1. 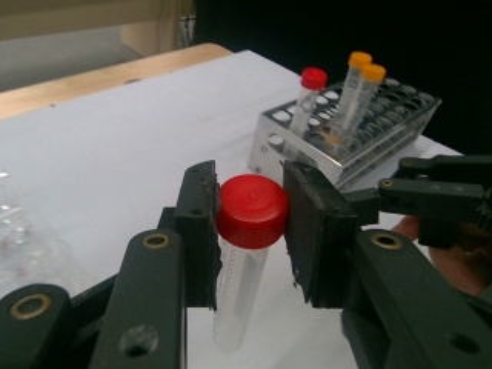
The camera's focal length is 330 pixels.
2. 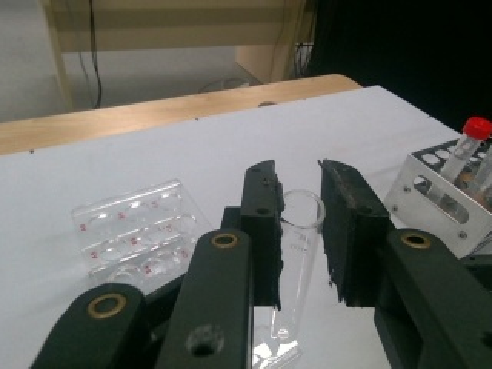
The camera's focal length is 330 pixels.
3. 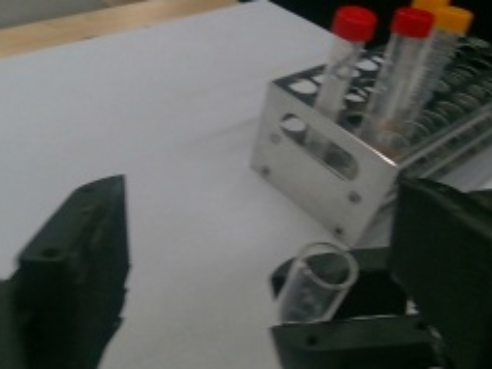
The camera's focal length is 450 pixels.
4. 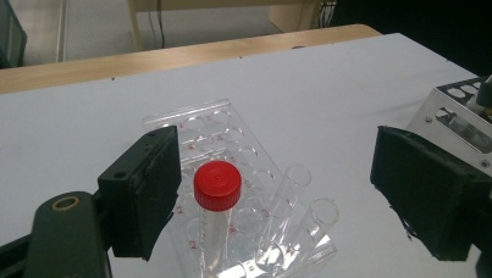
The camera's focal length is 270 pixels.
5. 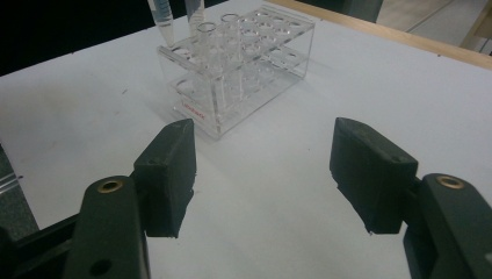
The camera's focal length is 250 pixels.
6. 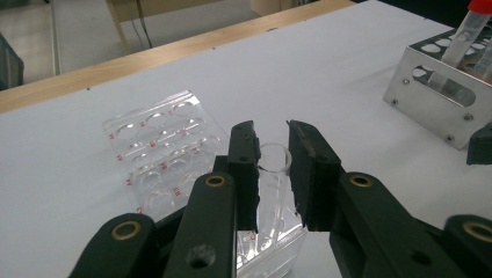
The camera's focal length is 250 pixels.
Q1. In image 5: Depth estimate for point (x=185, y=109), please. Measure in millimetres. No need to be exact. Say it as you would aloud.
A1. Two hundred seventy millimetres

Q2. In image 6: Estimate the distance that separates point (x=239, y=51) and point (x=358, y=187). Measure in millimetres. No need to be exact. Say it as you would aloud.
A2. Three hundred eighty millimetres

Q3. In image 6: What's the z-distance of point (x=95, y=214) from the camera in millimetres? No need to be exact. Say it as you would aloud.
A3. Two hundred twenty-five millimetres

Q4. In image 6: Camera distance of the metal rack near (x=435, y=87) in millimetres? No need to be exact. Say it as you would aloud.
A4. Two hundred sixty-six millimetres

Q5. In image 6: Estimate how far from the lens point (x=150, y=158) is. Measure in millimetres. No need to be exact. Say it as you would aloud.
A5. One hundred eighty millimetres

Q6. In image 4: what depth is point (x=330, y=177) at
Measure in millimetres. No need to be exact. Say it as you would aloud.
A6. Two hundred eighty-four millimetres

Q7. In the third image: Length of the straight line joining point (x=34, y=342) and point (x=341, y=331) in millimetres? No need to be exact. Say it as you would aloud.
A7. Eighty-three millimetres

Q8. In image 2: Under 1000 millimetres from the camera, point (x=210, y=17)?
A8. No

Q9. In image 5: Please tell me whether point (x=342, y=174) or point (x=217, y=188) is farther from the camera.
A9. Point (x=217, y=188)

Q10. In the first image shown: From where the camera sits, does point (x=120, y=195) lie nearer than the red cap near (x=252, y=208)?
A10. No

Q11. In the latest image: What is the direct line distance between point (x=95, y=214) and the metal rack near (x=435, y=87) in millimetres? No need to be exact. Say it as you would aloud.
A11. Three hundred sixty-one millimetres

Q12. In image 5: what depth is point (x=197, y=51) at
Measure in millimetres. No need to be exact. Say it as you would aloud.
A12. Two hundred forty-four millimetres

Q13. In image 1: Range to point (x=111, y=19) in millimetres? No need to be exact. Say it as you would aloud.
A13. One thousand five hundred five millimetres

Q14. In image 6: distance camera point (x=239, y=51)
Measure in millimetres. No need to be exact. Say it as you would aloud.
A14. Four hundred thirteen millimetres

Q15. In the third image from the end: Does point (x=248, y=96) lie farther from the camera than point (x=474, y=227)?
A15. Yes

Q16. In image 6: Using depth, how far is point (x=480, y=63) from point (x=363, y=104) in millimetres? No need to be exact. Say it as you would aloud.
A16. One hundred twelve millimetres

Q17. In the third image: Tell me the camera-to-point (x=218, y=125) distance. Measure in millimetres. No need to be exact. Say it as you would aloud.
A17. Three hundred eighty-four millimetres

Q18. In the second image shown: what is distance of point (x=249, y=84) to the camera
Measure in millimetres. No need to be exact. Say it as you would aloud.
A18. Two thousand one hundred thirty-nine millimetres

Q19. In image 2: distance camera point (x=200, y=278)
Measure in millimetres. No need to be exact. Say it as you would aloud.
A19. Sixty-two millimetres

